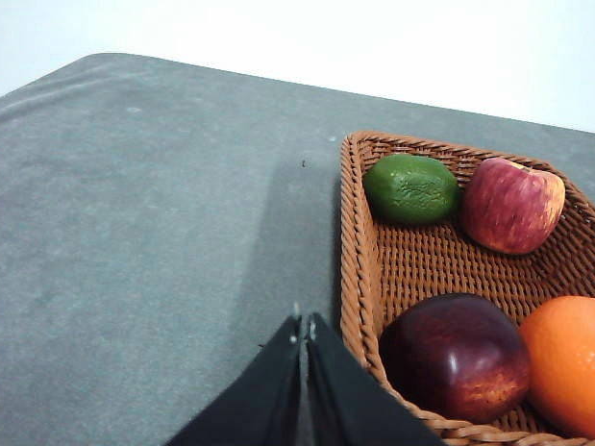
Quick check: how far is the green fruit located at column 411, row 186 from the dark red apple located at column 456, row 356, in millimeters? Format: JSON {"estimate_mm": 173}
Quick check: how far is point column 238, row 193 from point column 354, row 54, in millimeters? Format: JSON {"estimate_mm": 398}
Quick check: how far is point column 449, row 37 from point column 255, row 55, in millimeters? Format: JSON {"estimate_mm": 302}
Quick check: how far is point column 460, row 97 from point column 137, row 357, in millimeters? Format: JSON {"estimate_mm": 650}
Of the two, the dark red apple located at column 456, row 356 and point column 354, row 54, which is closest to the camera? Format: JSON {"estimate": "dark red apple located at column 456, row 356"}
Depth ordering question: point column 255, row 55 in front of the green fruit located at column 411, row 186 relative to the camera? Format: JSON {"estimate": false}
